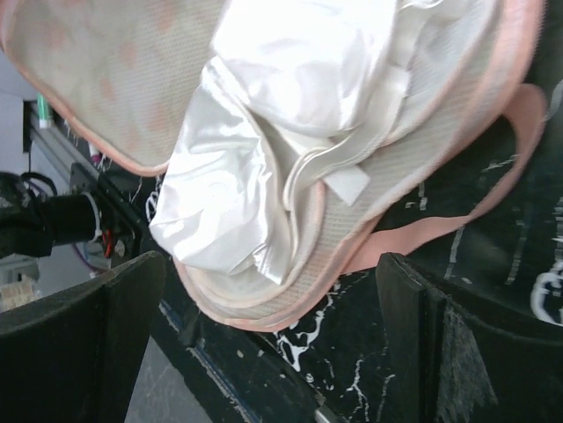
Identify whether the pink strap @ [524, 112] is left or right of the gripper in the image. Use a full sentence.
With the gripper as reference, the pink strap @ [524, 112] sits to the right.

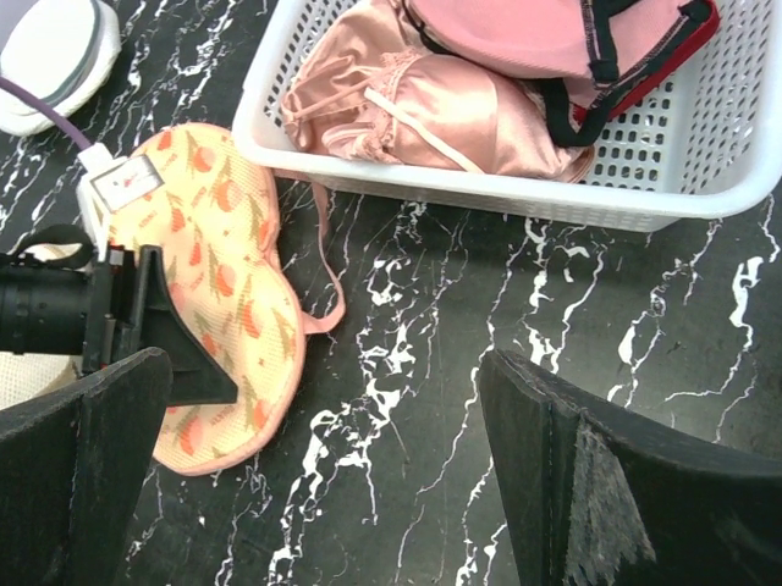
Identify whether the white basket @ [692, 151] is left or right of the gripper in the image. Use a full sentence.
With the gripper as reference, the white basket @ [692, 151] sits to the right.

